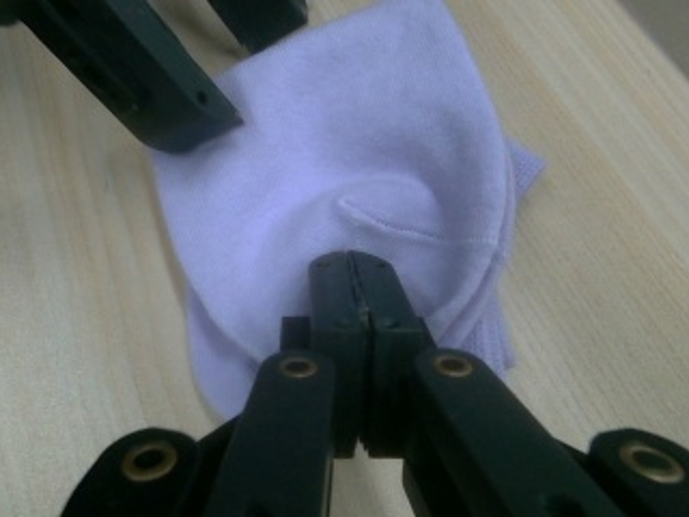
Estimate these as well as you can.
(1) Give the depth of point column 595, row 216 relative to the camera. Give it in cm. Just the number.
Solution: 13.3
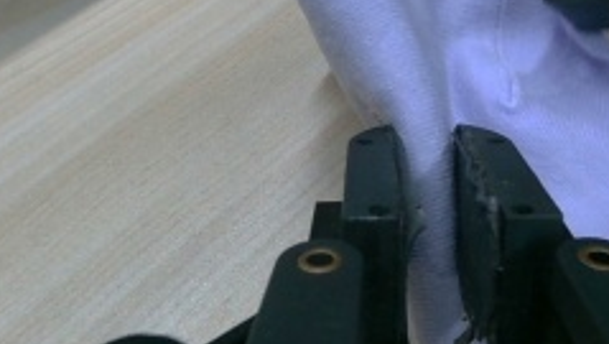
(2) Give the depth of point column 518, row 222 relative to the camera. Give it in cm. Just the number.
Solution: 6.8
